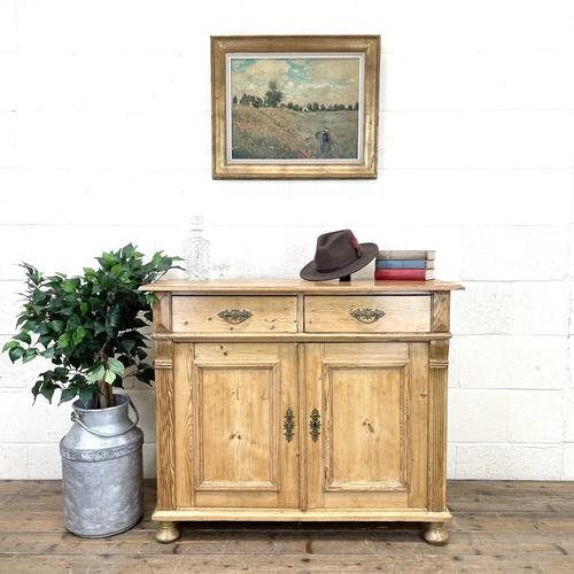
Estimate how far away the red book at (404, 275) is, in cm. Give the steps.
Endpoints: (374, 275), (433, 275)
True size: about 24.2 cm
Size in pixels = 433 - 374 = 59 px
Focal length: about 560 px
Depth = focal length * true size / size in pixels = 560 * 24.2 / 59 = 229.7 cm
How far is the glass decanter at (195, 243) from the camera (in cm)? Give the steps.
Endpoints: (196, 214), (196, 280)
True size: about 29.6 cm
Size in pixels = 280 - 214 = 66 px
Depth = focal length * true size / size in pixels = 560 * 29.6 / 66 = 251.2 cm
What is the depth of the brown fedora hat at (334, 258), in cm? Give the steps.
Endpoints: (299, 276), (378, 247)
True size: about 33.9 cm
Size in pixels = sqrt((378 - 299)^2 + (276 - 247)^2) = 84 px
Depth = focal length * true size / size in pixels = 560 * 33.9 / 84 = 226.0 cm
